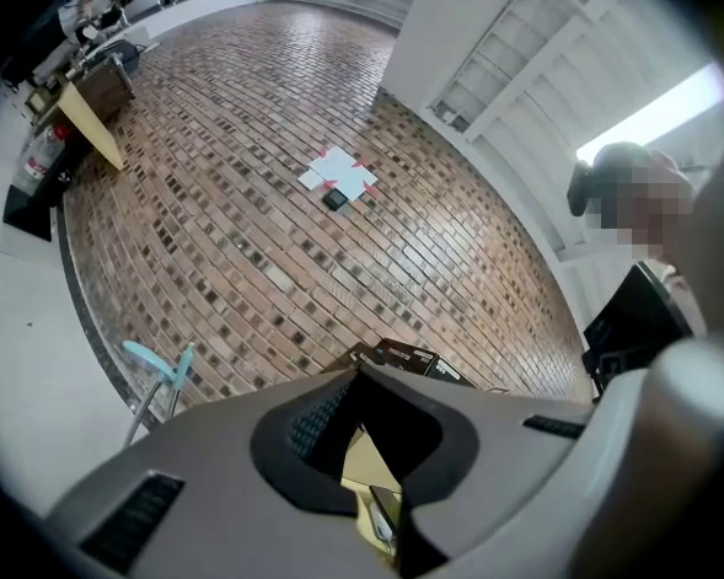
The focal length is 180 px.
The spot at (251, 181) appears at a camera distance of 66.9 centimetres.
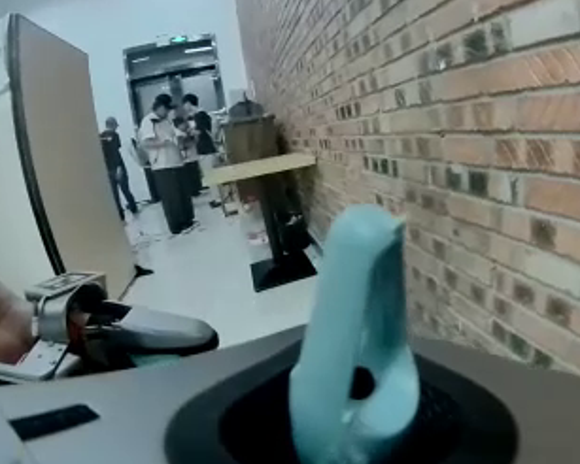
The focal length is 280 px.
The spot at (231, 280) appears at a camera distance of 193.7 centimetres.
